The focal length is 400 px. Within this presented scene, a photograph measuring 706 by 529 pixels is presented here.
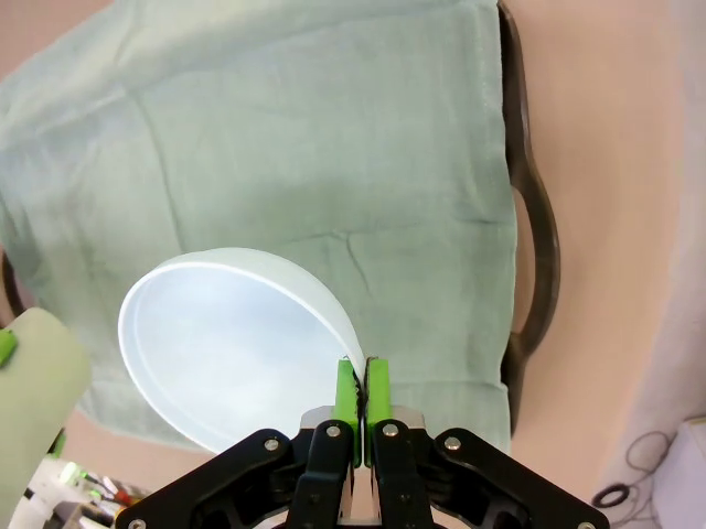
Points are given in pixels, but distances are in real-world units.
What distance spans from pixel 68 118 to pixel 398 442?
10.42 inches

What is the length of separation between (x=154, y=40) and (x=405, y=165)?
152mm

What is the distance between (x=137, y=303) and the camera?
0.160 m

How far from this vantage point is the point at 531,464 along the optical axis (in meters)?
0.285

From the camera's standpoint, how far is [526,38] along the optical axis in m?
0.164

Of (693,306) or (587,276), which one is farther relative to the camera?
(693,306)

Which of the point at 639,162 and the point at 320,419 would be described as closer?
the point at 320,419

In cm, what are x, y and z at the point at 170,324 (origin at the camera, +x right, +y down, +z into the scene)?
(-8.5, 2.4, 17.2)

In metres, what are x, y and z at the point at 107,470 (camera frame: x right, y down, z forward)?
(-0.337, 0.268, 0.427)

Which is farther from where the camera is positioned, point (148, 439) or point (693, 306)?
point (693, 306)

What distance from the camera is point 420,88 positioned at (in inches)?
6.75

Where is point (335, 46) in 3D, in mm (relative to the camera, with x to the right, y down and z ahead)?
(-8, -105, 165)

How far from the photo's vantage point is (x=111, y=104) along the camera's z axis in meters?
0.192

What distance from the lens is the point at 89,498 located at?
0.694 metres

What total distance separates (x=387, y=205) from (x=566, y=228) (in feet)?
0.335

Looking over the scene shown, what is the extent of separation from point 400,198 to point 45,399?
23.1 centimetres

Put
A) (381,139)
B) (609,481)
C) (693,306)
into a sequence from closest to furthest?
(381,139) → (693,306) → (609,481)

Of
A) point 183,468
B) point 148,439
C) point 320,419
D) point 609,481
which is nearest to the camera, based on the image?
point 320,419

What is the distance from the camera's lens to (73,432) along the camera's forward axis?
0.405 meters

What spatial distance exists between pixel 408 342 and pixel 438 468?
14.2cm

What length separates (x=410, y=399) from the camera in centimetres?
25.3

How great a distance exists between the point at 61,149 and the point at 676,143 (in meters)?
0.393

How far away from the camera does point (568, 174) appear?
0.623ft
